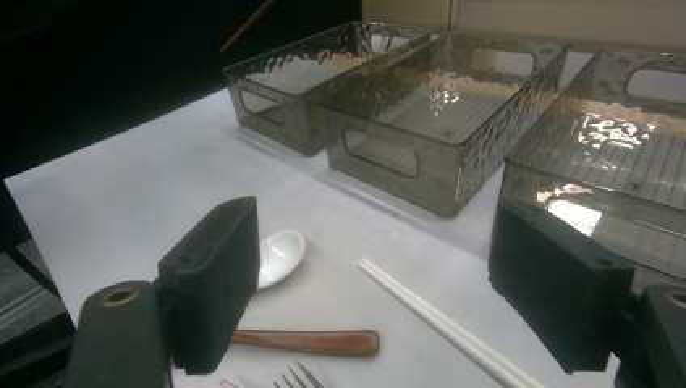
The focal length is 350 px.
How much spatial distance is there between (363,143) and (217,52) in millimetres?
410

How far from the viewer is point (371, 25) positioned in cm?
55.8

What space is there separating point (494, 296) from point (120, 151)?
483mm

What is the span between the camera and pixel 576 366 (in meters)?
0.07

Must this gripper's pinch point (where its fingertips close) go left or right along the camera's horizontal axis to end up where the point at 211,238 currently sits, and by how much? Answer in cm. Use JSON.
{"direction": "left", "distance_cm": 3.6}

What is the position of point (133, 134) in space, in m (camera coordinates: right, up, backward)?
(-0.300, 0.087, -0.503)

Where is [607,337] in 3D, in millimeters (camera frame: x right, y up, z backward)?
(52, -28, -68)

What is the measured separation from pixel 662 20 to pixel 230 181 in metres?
0.69

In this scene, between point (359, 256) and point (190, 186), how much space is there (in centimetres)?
21.9

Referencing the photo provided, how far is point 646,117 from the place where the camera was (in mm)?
379

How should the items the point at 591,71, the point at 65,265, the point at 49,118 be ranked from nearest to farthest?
the point at 65,265
the point at 591,71
the point at 49,118

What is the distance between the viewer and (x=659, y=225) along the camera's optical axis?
7.56 inches

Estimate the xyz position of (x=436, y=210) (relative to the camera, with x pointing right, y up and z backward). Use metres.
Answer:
(0.083, -0.014, -0.308)

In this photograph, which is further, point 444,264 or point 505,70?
point 505,70

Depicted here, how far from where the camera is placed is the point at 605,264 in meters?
0.07

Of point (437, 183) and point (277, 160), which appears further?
point (277, 160)

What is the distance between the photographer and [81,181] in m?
0.42

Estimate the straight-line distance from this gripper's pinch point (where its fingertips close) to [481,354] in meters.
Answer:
0.16

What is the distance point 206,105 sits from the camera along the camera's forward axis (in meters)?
0.55

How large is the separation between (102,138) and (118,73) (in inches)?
4.02

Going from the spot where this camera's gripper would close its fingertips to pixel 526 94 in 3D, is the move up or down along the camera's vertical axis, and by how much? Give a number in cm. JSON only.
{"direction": "up", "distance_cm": 10.3}

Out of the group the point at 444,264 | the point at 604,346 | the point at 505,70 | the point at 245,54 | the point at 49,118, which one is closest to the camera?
the point at 604,346

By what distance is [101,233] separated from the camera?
34.3 centimetres

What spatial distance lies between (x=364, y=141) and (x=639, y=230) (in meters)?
0.23

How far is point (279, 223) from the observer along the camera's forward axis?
0.33 m

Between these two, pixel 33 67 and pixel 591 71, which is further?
pixel 33 67

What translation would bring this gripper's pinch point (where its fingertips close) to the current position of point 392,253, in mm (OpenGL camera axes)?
(32, -38, -172)
